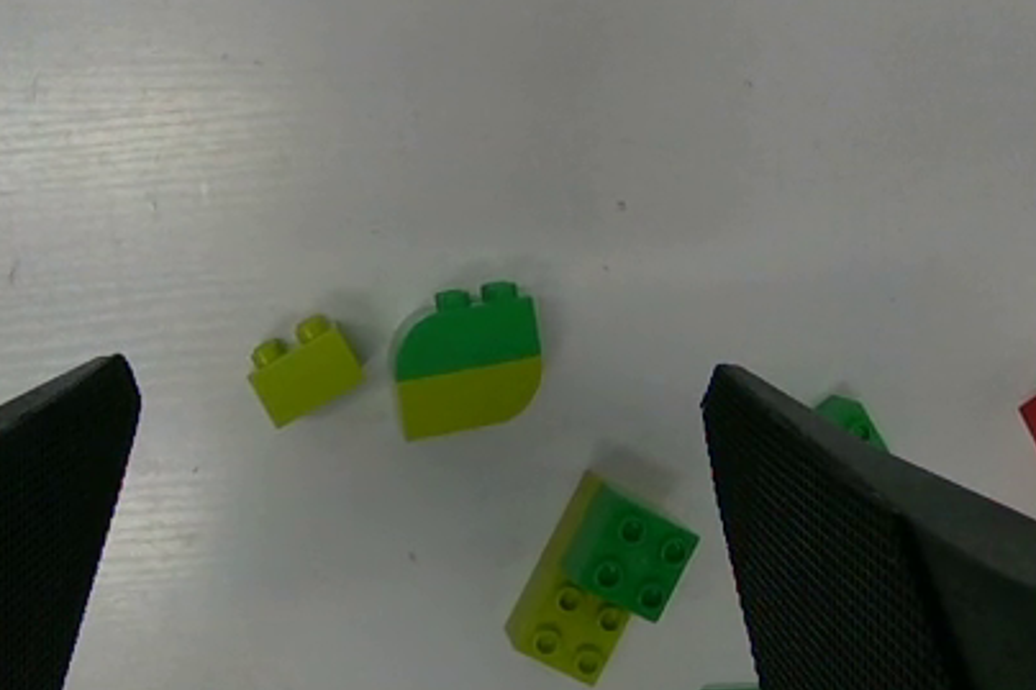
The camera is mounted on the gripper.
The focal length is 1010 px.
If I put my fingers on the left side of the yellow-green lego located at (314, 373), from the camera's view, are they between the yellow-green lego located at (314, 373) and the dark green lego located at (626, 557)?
No.
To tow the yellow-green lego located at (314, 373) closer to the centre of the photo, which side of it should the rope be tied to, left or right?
Right.
